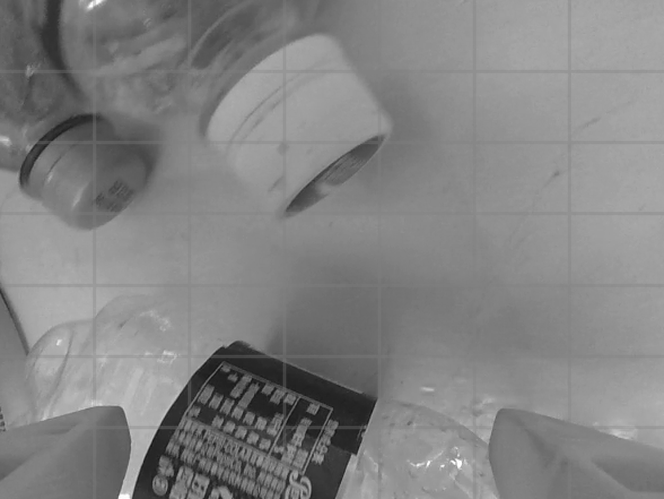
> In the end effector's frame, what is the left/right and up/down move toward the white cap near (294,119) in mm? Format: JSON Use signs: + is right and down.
{"right_mm": -3, "down_mm": -61}
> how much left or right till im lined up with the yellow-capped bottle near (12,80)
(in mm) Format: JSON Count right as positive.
{"right_mm": -80}
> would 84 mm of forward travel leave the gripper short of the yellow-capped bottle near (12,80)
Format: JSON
{"answer": false}
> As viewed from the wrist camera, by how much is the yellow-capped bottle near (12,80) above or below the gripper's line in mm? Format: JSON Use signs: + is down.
{"down_mm": -65}
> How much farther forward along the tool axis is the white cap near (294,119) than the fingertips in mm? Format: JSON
{"answer_mm": 13}
